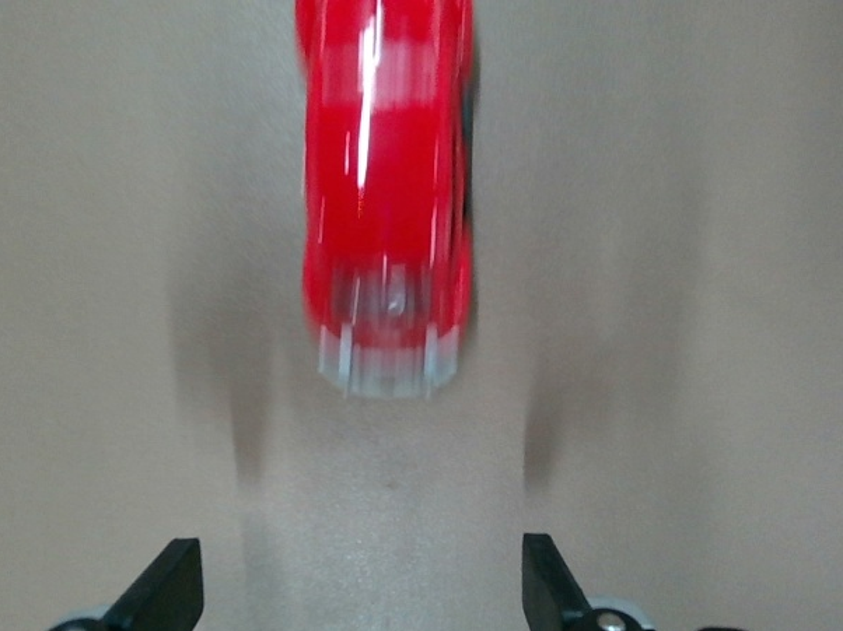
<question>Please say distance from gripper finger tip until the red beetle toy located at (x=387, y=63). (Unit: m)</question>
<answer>It measures 0.132 m.</answer>
